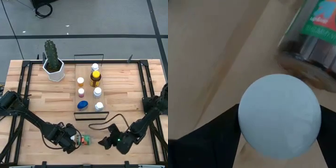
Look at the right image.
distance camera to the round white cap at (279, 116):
3.3 in
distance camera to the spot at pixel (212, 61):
5.5 in
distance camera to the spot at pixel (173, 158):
1.4 in
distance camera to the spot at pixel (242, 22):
5.5 in
